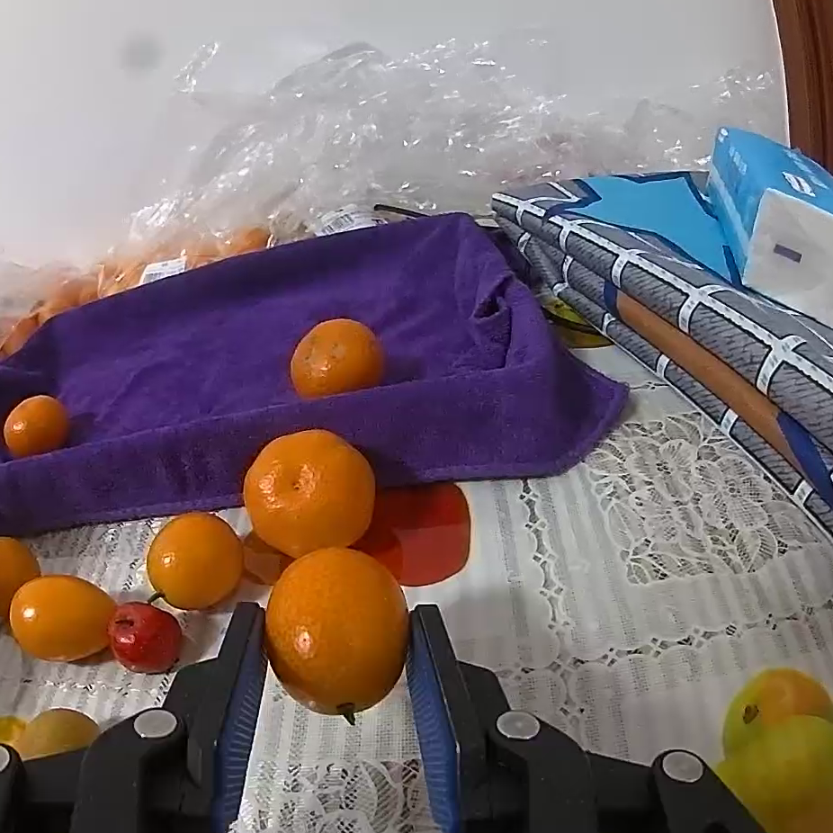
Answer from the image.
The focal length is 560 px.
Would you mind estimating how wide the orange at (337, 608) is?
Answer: Probably around 28 mm.
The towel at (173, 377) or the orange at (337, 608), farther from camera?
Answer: My answer is the towel.
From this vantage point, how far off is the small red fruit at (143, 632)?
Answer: It's roughly 162 mm from the lens.
